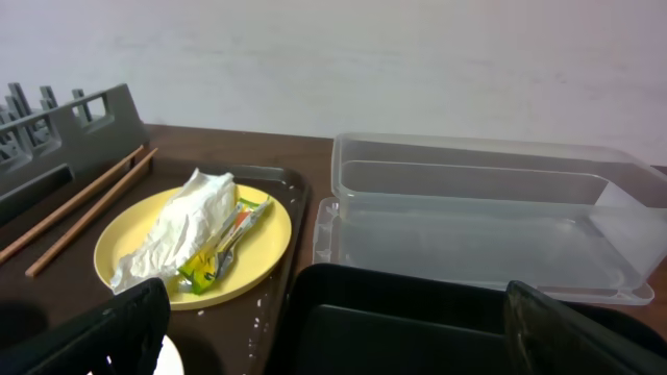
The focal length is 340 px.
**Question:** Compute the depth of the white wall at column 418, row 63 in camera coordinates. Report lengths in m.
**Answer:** 0.531

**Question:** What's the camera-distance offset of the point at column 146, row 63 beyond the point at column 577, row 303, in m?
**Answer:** 0.286

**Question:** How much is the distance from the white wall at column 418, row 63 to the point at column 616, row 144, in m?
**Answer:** 0.361

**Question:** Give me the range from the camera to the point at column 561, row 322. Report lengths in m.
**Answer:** 0.072

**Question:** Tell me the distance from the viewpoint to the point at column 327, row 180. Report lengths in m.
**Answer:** 0.483

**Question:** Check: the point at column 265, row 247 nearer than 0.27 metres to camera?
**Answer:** No.

